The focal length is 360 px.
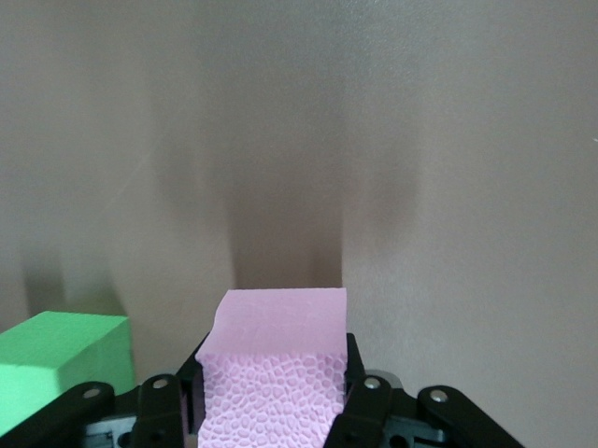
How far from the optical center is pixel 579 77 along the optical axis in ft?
0.57

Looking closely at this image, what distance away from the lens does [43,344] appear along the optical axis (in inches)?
7.68

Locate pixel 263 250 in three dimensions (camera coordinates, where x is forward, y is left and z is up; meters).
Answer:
(0.210, 0.022, -0.013)

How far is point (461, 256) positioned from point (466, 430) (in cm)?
11.9

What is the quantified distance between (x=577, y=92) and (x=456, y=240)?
3.60 inches

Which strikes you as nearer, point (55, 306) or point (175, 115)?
point (175, 115)

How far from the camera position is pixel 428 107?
0.608 feet

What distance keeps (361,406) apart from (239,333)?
0.06 meters

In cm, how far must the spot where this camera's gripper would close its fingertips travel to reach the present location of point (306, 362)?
3.9

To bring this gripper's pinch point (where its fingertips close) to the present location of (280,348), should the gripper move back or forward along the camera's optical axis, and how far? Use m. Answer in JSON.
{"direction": "back", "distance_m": 0.031}

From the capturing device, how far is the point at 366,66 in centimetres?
18.5

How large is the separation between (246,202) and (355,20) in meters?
0.11

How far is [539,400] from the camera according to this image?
206mm

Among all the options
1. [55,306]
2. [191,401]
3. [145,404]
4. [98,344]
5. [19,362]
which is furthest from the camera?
[55,306]

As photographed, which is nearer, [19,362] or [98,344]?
[19,362]

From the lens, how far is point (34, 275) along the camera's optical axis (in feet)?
0.76

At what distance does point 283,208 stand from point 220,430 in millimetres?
113

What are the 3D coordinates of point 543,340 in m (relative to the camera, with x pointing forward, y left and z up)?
(0.199, -0.134, -0.062)

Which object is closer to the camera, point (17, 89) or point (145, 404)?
point (145, 404)

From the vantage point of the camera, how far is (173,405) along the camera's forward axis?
0.337 ft

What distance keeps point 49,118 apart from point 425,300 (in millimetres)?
243

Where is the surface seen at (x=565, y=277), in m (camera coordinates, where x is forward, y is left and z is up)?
(0.192, -0.141, -0.027)

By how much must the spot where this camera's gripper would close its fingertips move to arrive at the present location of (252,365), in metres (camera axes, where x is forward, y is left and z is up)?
(-0.033, 0.008, 0.012)

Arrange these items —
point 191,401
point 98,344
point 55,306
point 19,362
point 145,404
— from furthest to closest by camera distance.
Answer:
point 55,306
point 98,344
point 19,362
point 191,401
point 145,404

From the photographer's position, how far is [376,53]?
184 mm

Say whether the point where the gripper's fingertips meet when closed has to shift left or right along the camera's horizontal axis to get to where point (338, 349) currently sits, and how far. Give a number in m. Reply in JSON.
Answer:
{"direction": "right", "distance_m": 0.024}

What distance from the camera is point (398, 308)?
206mm
